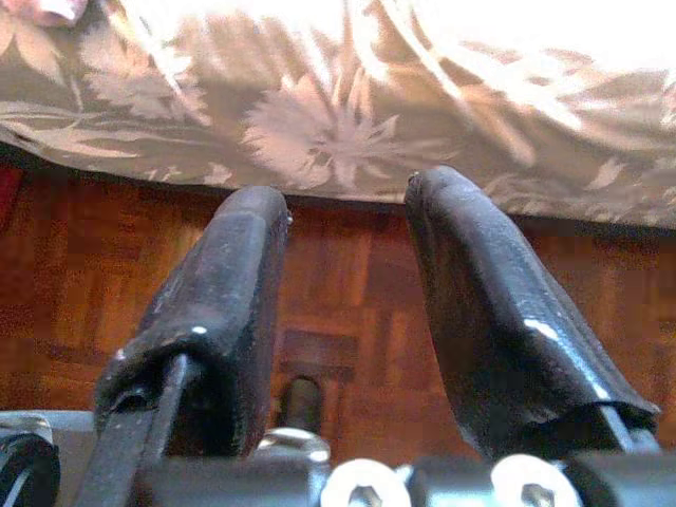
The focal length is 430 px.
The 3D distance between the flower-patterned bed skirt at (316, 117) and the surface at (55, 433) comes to 13 in.
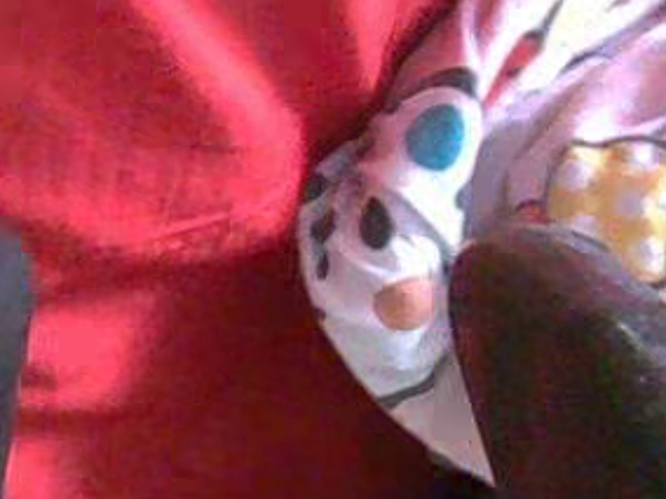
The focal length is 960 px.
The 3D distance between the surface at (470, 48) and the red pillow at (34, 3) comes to 9 in.
